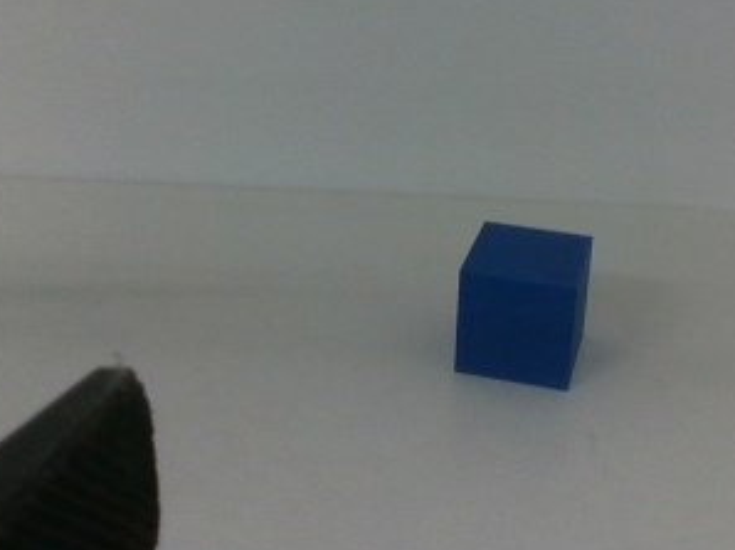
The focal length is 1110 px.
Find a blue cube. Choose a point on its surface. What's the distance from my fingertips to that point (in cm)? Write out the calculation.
Where the fingertips would meet: at (489, 461), depth ≈ 11.9 cm
Blue cube: at (526, 304), depth ≈ 46.1 cm
Ahead = object depth - fingertip depth = 46.1 - 11.9 = 34.2 cm
Right of the fingertips ≈ 3.7 cm
Down from the fingertips ≈ 2.7 cm
Distance = √(ahead² + right² + down²) = √(34.2² + 3.7² + 2.7²) = 34.5 cm
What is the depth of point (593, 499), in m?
0.412
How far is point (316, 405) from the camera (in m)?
0.461
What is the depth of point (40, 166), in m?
0.669
